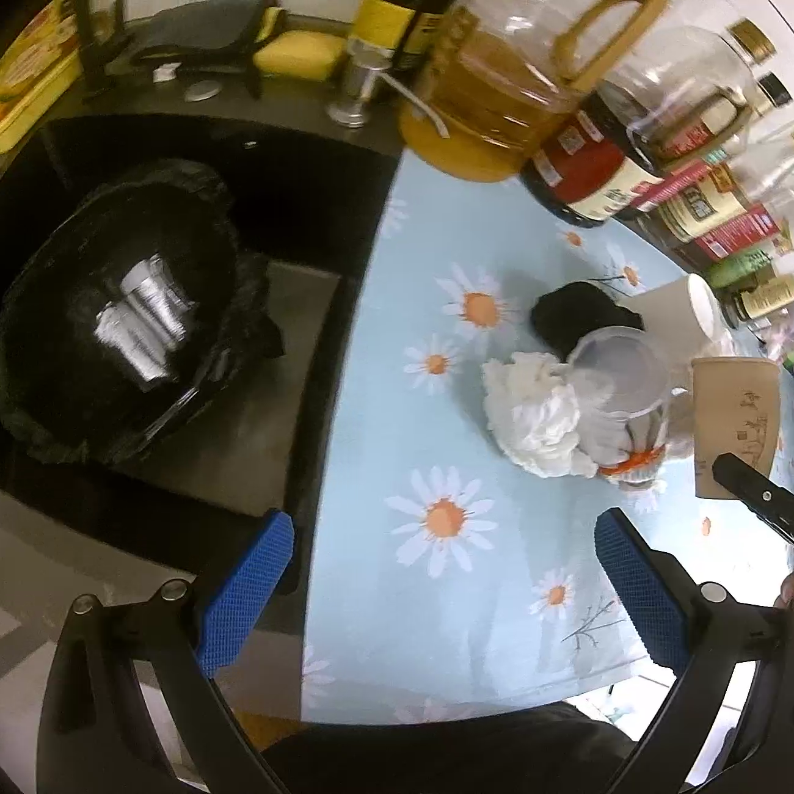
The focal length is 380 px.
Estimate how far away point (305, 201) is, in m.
0.28
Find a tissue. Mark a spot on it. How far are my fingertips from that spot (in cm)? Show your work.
Where the fingertips would meet: pixel (446, 506), depth ≈ 13.1 cm
Tissue: pixel (531, 406), depth ≈ 19.2 cm
Ahead = object depth - fingertip depth = 19.2 - 13.1 = 6.1 cm
Right of the fingertips ≈ 4.4 cm
Down from the fingertips ≈ -3.5 cm
Straight-line distance = √(ahead² + right² + down²) = √(6.1² + 4.4² + (-3.5)²) = 8.3 cm
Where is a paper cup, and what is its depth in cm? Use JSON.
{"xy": [735, 393], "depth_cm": 18.0}
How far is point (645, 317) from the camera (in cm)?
23.8
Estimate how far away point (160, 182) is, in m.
0.21
